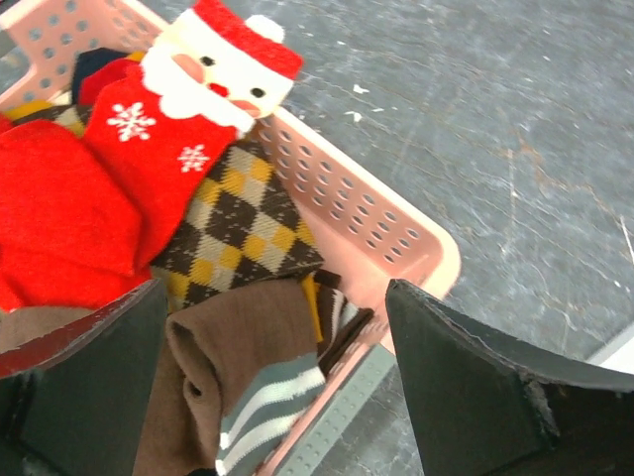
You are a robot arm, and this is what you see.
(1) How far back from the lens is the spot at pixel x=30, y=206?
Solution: Maybe 185 mm.
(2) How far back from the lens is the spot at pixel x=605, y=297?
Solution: Maybe 305 mm.
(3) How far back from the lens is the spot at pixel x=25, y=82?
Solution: Maybe 267 mm.
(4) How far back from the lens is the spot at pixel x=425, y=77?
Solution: Maybe 348 mm.
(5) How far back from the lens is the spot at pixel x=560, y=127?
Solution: Maybe 343 mm.
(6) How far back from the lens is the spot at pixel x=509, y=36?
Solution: Maybe 366 mm.
